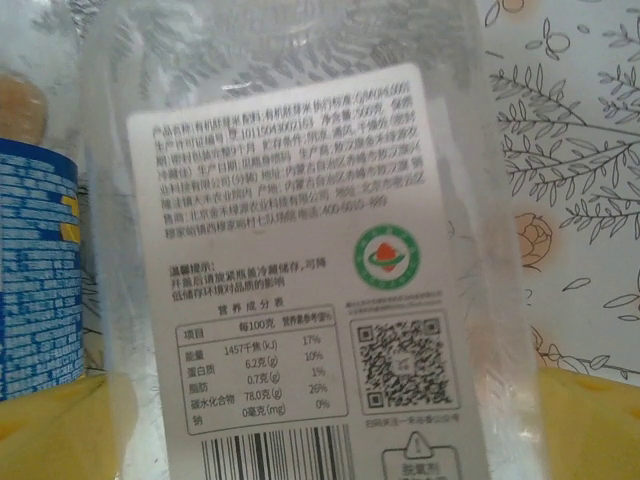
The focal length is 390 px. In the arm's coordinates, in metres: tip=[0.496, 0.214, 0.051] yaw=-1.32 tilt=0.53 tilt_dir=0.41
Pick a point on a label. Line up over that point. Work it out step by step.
Label: at (310, 335)
Where the gripper would land: (327, 388)
Error right in the image ≈ -0.002 m
Error up in the image ≈ 0.016 m
Image right, in the arm's axes = (cos(yaw), sin(yaw)) = (cos(-1.32), sin(-1.32)) = (0.248, -0.969)
Image up, in the arm's axes = (-sin(yaw), cos(yaw)) = (0.969, 0.248)
Move = error right × image right + error up × image up = -0.002 × (0.248, -0.969) + 0.016 × (0.969, 0.248) = (0.015, 0.006) m
Goal = tip + move = (0.496, 0.214) + (0.015, 0.006) = (0.511, 0.220) m
Length of the move = √(0.015² + 0.006²) = 0.016 m
Lined up to begin with (within 0.02 m)? 0.016 < 0.02, so yes
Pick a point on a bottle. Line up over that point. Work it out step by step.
Bottle: at (301, 210)
Where the gripper would land: (327, 388)
Error right in the image ≈ -0.003 m
Error up in the image ≈ 0.040 m
Image right, in the arm's axes = (cos(yaw), sin(yaw)) = (cos(-1.32), sin(-1.32)) = (0.248, -0.969)
Image up, in the arm's axes = (-sin(yaw), cos(yaw)) = (0.969, 0.248)
Move = error right × image right + error up × image up = -0.003 × (0.248, -0.969) + 0.040 × (0.969, 0.248) = (0.038, 0.013) m
Goal = tip + move = (0.496, 0.214) + (0.038, 0.013) = (0.534, 0.227) m
Length of the move = √(0.038² + 0.013²) = 0.040 m
Lined up to begin with (within 0.02 m)? 0.040 ≥ 0.02, so no
